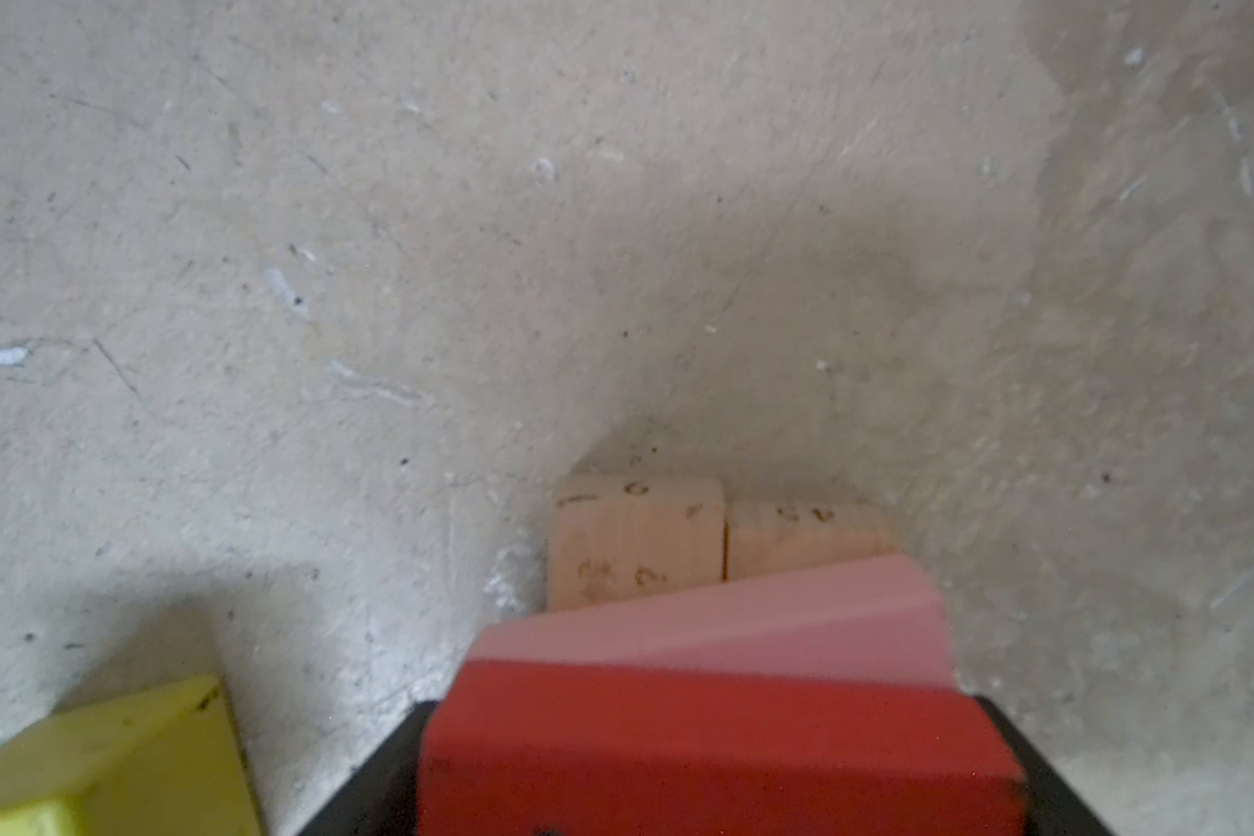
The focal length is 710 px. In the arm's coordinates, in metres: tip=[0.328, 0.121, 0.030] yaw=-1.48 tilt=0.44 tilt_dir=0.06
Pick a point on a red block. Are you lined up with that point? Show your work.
Red block: at (717, 813)
Going straight down, the gripper lands at: (690, 746)
Error right in the image ≈ 0.003 m
Error up in the image ≈ 0.009 m, after correcting for the viewing angle (in raw pixels, the point is below the landing spot)
Image right, in the arm's axes = (cos(yaw), sin(yaw)) = (cos(-1.48), sin(-1.48)) = (0.091, -0.996)
Image up, in the arm's axes = (-sin(yaw), cos(yaw)) = (0.996, 0.091)
Move = error right · image right + error up · image up = 0.003 · (0.091, -0.996) + 0.009 · (0.996, 0.091) = (0.009, -0.002) m
Target = tip + move = (0.328, 0.121) + (0.009, -0.002) = (0.337, 0.119) m
Length of the move = √(0.009² + (-0.002)²) = 0.009 m
Lined up (within 0.02 m)? 0.009 < 0.02, so yes
